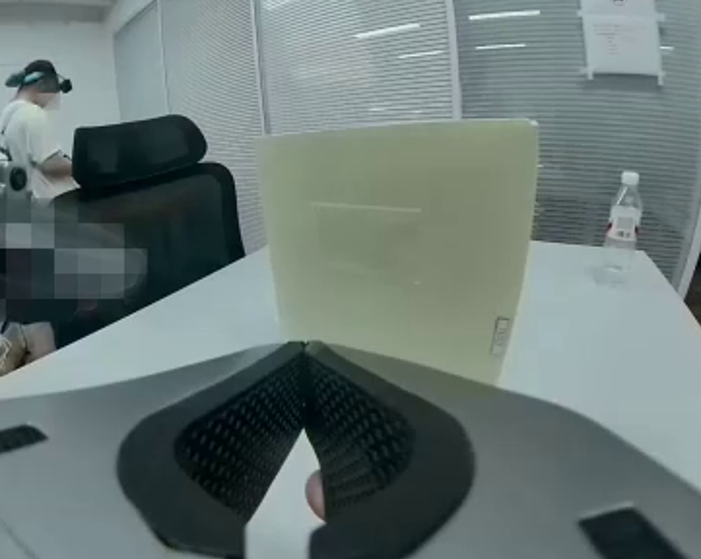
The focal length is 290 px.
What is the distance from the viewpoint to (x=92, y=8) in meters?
1.54

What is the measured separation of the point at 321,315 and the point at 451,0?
52.81 inches

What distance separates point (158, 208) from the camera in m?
0.61

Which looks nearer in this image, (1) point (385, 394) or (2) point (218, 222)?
(1) point (385, 394)

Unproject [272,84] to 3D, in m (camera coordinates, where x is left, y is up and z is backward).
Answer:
(0.421, 1.082, -1.366)

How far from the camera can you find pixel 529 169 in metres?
0.17

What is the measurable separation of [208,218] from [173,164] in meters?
0.18

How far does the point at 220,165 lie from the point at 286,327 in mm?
624

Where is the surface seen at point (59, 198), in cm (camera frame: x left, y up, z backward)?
(61.5, 13.6, -43.2)

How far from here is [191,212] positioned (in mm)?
688

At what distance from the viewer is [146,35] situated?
62.93 inches

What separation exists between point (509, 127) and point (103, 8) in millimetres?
4143

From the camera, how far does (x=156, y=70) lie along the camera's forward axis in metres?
1.72

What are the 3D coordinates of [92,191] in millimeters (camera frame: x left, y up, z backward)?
(568, 167, -483)

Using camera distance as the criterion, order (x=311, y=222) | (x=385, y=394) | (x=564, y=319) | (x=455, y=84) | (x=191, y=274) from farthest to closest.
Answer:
(x=455, y=84), (x=191, y=274), (x=564, y=319), (x=311, y=222), (x=385, y=394)

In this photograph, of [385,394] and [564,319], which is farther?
[564,319]

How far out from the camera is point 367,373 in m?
0.09

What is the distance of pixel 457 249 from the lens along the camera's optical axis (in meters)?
0.21

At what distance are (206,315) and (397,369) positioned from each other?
1.665 ft

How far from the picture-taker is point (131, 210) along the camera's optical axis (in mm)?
561

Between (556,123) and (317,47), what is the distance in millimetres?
1154

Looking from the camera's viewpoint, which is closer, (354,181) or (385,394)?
(385,394)

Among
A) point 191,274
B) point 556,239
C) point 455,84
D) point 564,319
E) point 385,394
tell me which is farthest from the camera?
point 556,239
